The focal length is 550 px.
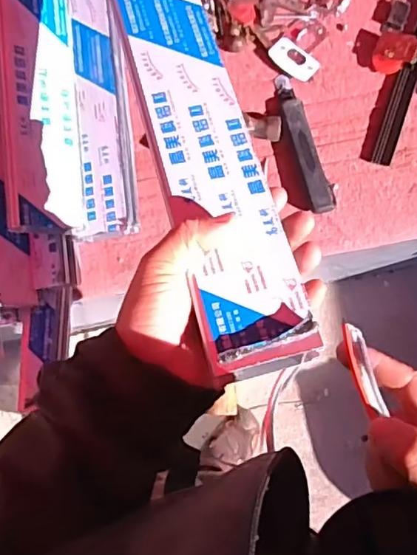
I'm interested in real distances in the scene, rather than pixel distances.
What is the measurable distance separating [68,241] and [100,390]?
0.30 metres

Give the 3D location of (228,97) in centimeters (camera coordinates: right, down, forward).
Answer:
(1.4, -12.3, 37.9)

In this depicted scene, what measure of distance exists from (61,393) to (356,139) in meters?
0.48

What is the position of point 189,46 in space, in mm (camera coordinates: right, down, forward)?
(-13, -166, 400)

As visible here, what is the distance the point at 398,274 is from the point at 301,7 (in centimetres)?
81.5

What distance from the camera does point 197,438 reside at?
4.181 ft

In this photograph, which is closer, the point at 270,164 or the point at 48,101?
the point at 48,101

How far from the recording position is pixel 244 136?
0.36 m

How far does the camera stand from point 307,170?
0.61m

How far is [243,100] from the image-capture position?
2.125ft

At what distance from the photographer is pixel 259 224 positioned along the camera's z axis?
0.34 meters

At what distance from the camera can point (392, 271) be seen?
4.343ft

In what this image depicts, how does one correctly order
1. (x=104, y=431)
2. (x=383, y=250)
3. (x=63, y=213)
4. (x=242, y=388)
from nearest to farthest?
(x=104, y=431) < (x=63, y=213) < (x=383, y=250) < (x=242, y=388)

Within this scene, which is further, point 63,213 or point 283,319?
point 63,213

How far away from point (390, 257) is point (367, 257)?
5.2 centimetres

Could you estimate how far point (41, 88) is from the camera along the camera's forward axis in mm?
551

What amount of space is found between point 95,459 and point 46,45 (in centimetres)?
43.6

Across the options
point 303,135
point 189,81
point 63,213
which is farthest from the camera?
point 303,135

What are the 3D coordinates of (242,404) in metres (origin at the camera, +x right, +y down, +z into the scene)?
(0.078, 0.294, 1.247)

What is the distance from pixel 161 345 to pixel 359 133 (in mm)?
437

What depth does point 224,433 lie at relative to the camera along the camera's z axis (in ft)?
4.13

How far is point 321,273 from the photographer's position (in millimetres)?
1131
